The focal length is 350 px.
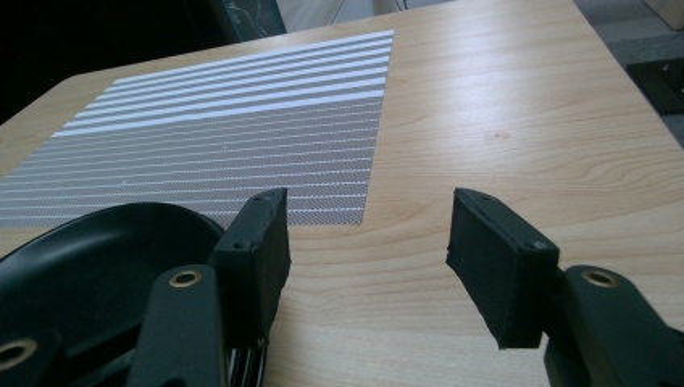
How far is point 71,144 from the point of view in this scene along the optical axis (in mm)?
433

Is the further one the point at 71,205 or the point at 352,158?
the point at 71,205

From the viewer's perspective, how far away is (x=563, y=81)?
0.28 m

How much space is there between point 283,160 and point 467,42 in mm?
227

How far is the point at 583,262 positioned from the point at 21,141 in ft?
2.13

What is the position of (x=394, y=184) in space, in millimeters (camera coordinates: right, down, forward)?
(37, -6, 245)

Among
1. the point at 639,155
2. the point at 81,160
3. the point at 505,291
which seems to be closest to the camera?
the point at 505,291

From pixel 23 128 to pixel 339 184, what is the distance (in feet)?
1.78

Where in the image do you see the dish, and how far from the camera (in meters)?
(87,258), 0.226 meters

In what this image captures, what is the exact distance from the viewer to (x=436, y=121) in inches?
11.09

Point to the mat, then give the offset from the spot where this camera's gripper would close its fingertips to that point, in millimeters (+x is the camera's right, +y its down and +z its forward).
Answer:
[226,137], offset (-122, -61, 234)

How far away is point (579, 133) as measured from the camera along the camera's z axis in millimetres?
234

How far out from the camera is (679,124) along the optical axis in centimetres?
106.7

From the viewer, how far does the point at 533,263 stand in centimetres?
7.0

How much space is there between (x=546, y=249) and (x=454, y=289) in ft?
0.40

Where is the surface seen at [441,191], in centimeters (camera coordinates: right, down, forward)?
(6.6, -0.1, 23.0)

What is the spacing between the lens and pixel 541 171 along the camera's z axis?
0.723 ft

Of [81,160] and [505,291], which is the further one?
[81,160]

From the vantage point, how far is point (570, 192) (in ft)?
0.67
